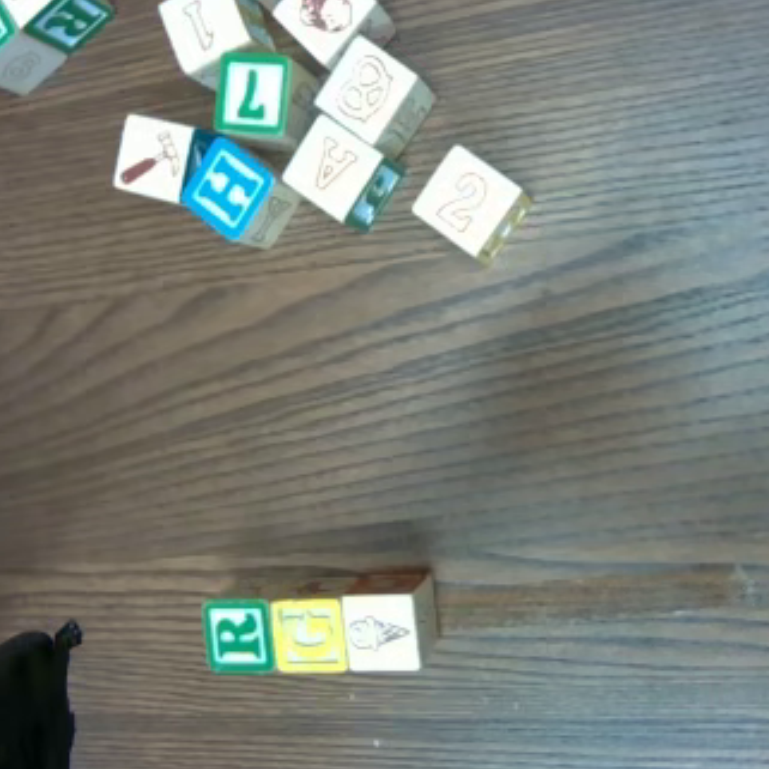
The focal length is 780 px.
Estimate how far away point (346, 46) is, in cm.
29.0
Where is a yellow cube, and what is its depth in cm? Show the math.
Location: (310, 633)
Edges: (309, 600), (309, 671)
Span in pixels = 671 - 600 = 71 px
Real span ≈ 2.9 cm
Depth = focal length × real span / span in pixels = 780 × 2.9 / 71 = 31.9 cm
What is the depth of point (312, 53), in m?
0.316
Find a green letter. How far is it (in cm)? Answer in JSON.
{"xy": [235, 633], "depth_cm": 31.4}
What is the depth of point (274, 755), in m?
0.349
